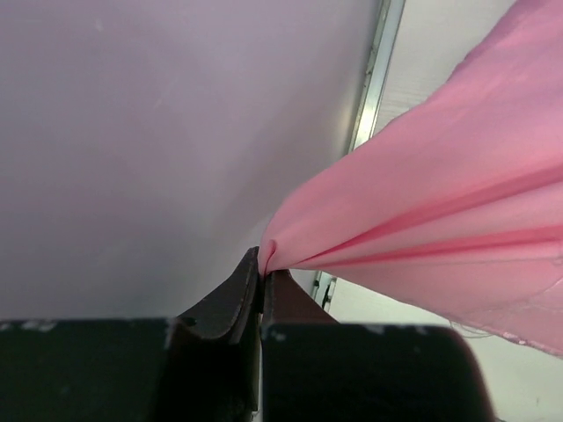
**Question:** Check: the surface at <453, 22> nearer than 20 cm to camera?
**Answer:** Nope.

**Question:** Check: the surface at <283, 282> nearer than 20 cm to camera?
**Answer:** Yep.

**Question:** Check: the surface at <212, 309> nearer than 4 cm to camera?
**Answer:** Nope.

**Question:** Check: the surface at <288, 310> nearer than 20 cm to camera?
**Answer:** Yep.

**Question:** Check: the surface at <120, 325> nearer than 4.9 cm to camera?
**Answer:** Yep.

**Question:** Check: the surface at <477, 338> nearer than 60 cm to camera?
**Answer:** Yep.

